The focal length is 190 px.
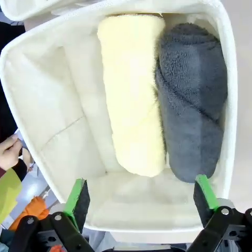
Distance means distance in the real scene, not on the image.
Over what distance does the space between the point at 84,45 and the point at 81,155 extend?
6.91 inches

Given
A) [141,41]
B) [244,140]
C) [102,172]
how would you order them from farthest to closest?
1. [102,172]
2. [244,140]
3. [141,41]

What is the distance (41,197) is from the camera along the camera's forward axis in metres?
1.565

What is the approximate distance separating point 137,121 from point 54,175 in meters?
0.130

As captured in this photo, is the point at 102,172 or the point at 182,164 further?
the point at 102,172

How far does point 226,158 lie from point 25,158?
1940 mm

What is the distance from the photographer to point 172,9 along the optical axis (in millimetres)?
142

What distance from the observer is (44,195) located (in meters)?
1.616

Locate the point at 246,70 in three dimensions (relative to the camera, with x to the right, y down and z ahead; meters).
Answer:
(0.179, -0.084, 0.236)

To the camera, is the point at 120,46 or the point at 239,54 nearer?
the point at 120,46

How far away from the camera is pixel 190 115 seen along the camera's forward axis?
193mm

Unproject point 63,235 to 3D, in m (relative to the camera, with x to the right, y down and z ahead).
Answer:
(-0.032, 0.054, 0.080)

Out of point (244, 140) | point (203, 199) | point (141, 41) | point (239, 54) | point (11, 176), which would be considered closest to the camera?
point (203, 199)

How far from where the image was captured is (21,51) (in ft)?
0.578

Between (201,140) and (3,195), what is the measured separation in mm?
1622

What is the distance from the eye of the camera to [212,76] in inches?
6.49

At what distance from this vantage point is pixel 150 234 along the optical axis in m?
0.481

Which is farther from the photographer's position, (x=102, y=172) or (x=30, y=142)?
(x=102, y=172)

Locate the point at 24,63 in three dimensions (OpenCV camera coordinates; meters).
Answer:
(-0.120, -0.073, 0.194)

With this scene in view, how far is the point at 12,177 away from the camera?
4.785ft

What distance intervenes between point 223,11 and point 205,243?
142 millimetres

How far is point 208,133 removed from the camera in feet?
0.646

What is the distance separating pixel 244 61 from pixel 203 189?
21.9 cm
